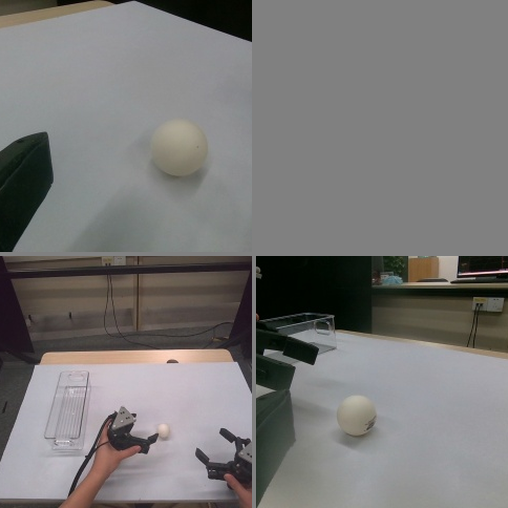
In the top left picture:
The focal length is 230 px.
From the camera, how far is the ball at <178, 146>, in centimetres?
14.6 cm

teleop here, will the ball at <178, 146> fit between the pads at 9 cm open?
yes

